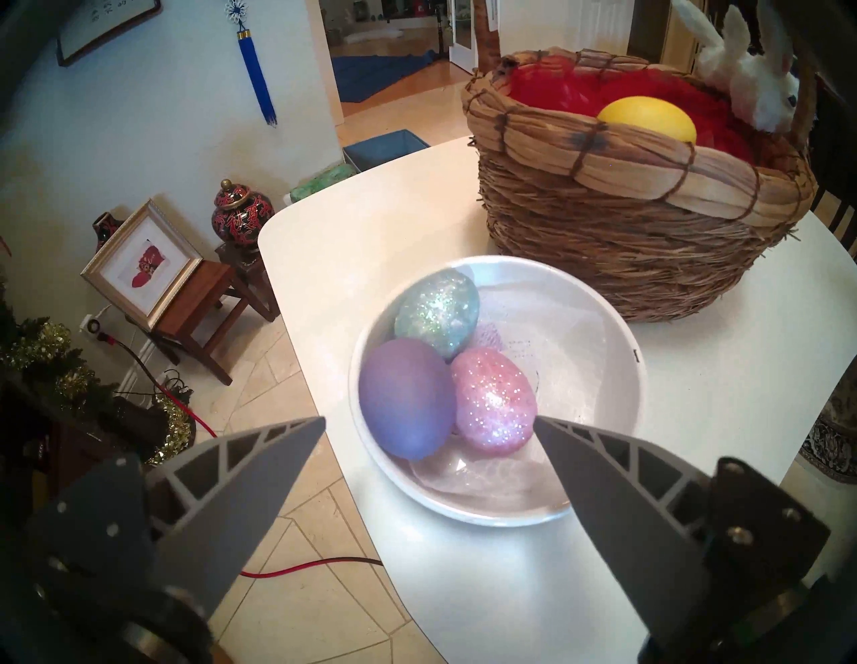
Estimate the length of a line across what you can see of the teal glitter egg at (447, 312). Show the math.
Physical span ≈ 4.3 cm
Edge pixels: (403, 292), (476, 326)
Span in the image = √((476 − 403)² + (326 − 292)²) = 81 px
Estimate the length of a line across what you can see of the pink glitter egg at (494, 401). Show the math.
Physical span ≈ 5.1 cm
Edge pixels: (490, 346), (499, 456)
Span in the image = √((499 − 490)² + (456 − 346)²) = 110 px
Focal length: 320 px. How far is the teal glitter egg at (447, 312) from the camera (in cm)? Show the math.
Distance from the camera = focal length × physical span ÷ span in the image = 320 × 4.3 ÷ 81 = 17.0 cm
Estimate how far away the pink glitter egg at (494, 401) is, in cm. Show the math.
Distance from the camera = focal length × physical span ÷ span in the image = 320 × 5.1 ÷ 110 = 14.8 cm
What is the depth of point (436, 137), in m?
2.145
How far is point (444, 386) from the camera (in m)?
0.132
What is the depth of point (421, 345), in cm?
14.1
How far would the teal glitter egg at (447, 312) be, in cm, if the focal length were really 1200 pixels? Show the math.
Distance from the camera = focal length × physical span ÷ span in the image = 1200 × 4.3 ÷ 81 = 63.7 cm
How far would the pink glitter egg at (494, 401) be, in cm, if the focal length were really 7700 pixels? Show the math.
Distance from the camera = focal length × physical span ÷ span in the image = 7700 × 5.1 ÷ 110 = 357.0 cm
